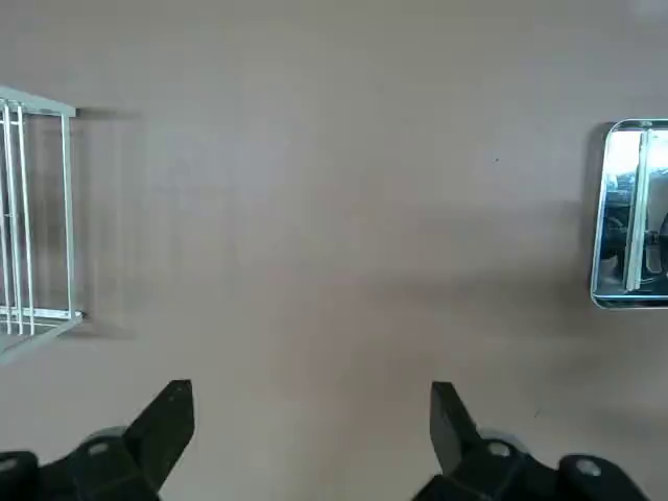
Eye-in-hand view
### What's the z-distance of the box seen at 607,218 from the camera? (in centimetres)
Around 56.7 cm

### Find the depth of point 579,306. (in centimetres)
Around 59.6 cm

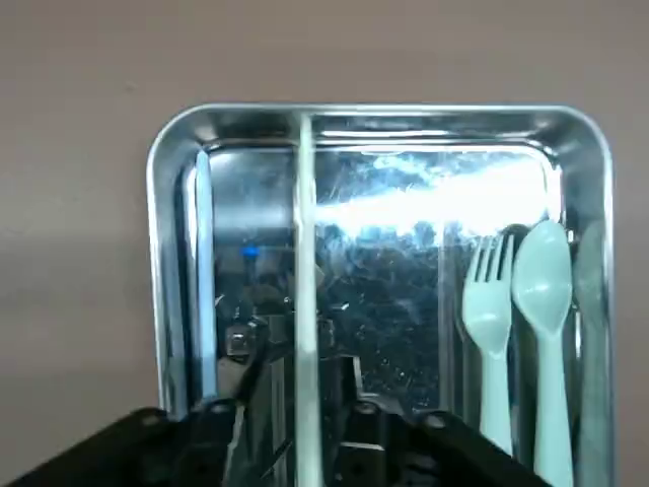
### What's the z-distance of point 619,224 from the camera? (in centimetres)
Around 20.2 cm

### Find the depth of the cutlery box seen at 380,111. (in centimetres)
Around 16.9 cm

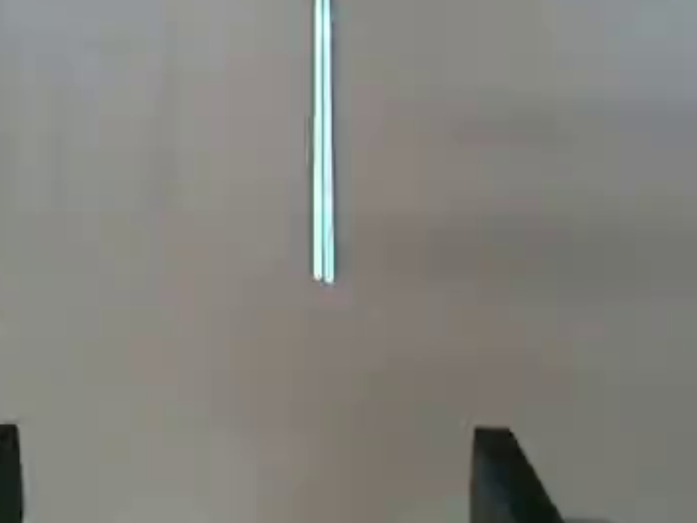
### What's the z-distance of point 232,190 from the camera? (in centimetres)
Around 59.7 cm

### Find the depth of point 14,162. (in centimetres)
Around 58.2 cm

